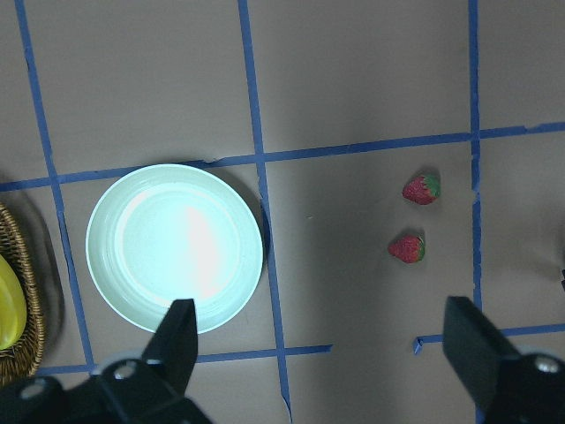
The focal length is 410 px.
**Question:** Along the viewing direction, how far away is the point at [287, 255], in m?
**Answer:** 0.48

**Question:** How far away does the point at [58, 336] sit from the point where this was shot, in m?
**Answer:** 0.51

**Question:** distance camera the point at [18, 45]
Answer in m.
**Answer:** 0.44

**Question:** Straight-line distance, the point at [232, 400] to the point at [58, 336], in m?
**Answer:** 0.23

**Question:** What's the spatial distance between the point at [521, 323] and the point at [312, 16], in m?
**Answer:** 0.43

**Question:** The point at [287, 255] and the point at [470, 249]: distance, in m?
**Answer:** 0.21

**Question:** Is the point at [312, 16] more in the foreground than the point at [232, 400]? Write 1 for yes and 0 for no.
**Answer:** 1

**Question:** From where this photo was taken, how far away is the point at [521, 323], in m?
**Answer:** 0.50

